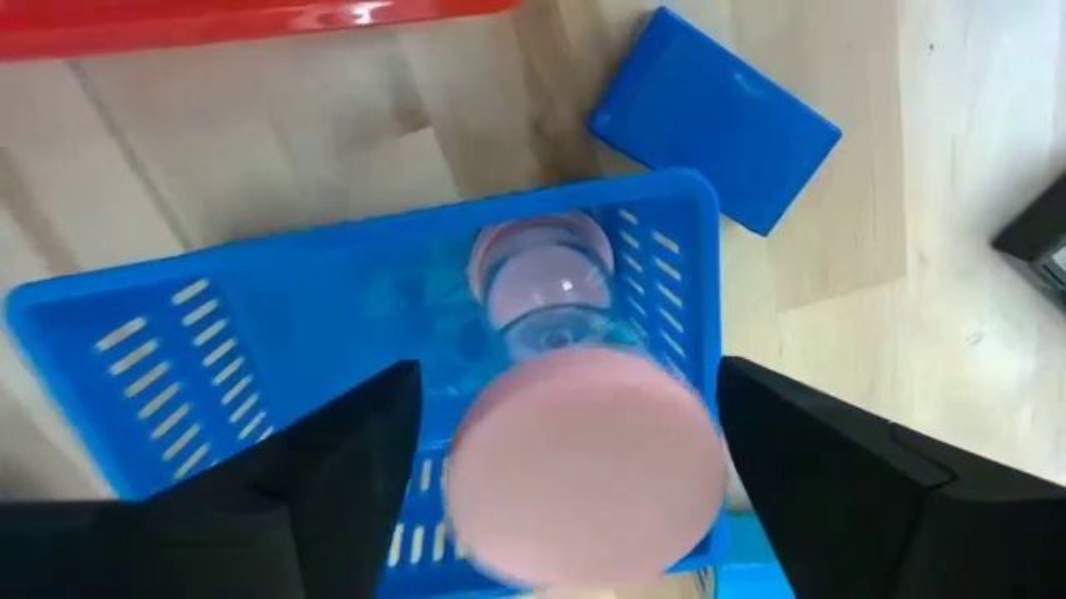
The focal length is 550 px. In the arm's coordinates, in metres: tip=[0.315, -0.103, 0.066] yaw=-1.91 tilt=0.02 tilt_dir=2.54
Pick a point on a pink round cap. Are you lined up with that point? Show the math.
Pink round cap: at (583, 475)
Where the gripper would land: (582, 387)
Error right in the image ≈ -0.001 m
Error up in the image ≈ 0.001 m
Image right, in the arm's axes = (cos(yaw), sin(yaw)) = (cos(-1.91), sin(-1.91)) = (-0.333, -0.943)
Image up, in the arm's axes = (-sin(yaw), cos(yaw)) = (0.943, -0.333)
Move = error right × image right + error up × image up = -0.001 × (-0.333, -0.943) + 0.001 × (0.943, -0.333) = (0.001, 0.001) m
Goal = tip + move = (0.315, -0.103) + (0.001, 0.001) = (0.316, -0.102) m
Length of the move = √(0.001² + 0.001²) = 0.001 m
Lined up (within 0.02 m)? 0.001 < 0.02, so yes
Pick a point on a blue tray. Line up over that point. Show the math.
Blue tray: at (252, 300)
Where the gripper would land: (582, 387)
Error right in the image ≈ -0.101 m
Error up in the image ≈ -0.008 m (measured parallel to the ground, though from here the point appears above the landing spot)
Image right, in the arm's axes = (cos(yaw), sin(yaw)) = (cos(-1.91), sin(-1.91)) = (-0.333, -0.943)
Image up, in the arm's axes = (-sin(yaw), cos(yaw)) = (0.943, -0.333)
Move = error right × image right + error up × image up = -0.101 × (-0.333, -0.943) + (-0.008) × (0.943, -0.333) = (0.026, 0.098) m
Goal = tip + move = (0.315, -0.103) + (0.026, 0.098) = (0.341, -0.005) m
Length of the move = √(0.026² + 0.098²) = 0.101 m
Lined up before moving (within 0.02 m)? 0.101 ≥ 0.02, so no
